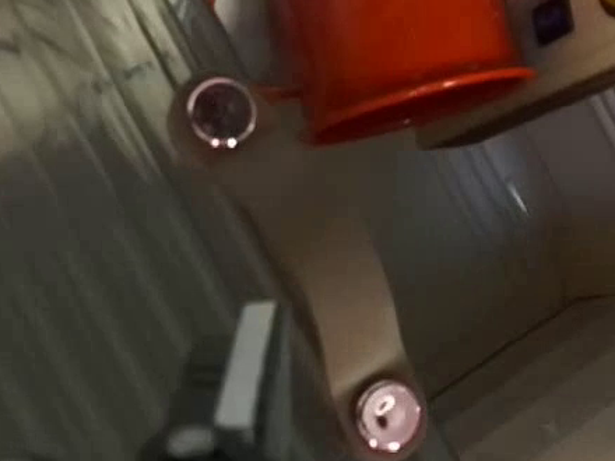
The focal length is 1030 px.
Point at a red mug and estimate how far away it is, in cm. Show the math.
Position in the image: (399, 49)
Opposite edges: (288, 65), (504, 8)
Apparent span = √((504 - 288)² + (65 - 8)²) = 223 px
True span ≈ 7.9 cm
Depth = focal length · true span / apparent span = 1030 · 7.9 / 223 = 36.5 cm
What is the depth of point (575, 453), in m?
0.364
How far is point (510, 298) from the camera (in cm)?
56.5
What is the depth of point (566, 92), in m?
0.386
